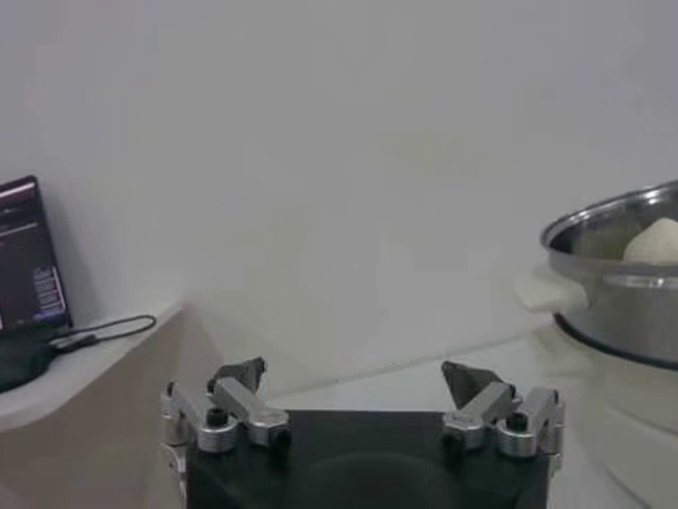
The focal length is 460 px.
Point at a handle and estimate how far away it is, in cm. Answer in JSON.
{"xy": [551, 293], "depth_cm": 35.6}
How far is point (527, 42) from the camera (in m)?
0.643
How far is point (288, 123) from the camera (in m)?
0.700
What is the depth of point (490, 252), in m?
0.704
